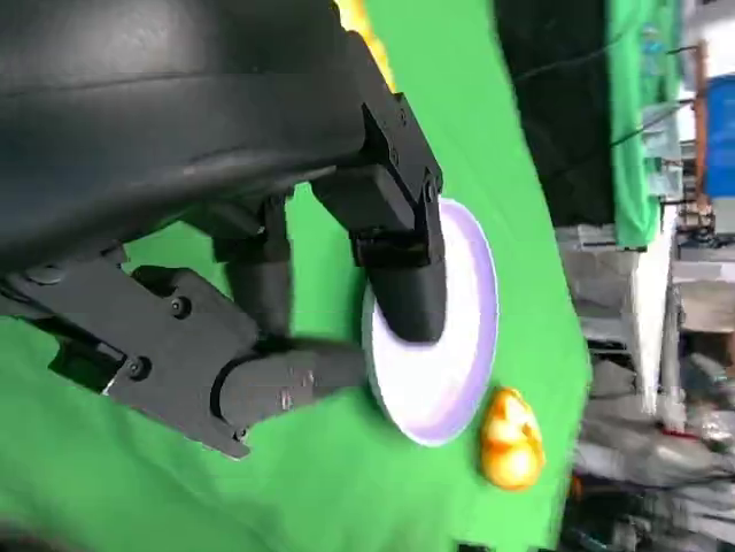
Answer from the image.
Depth reading at the spot at pixel (418,66)? [mm] Reply in plain English. Answer: The spot at pixel (418,66) lies at roughly 395 mm from the camera.
Can you tell me whether the plate at pixel (454,392) or the spot at pixel (569,399) is closer to the camera? Reply in plain English. Answer: Depth-wise, of the plate at pixel (454,392) and the spot at pixel (569,399), the nearer is the plate at pixel (454,392).
How far is the spot at pixel (193,468) from where the picture was taken? [mm] Reply in plain English. Answer: Relative to the camera, the spot at pixel (193,468) sits at a depth of 217 mm.
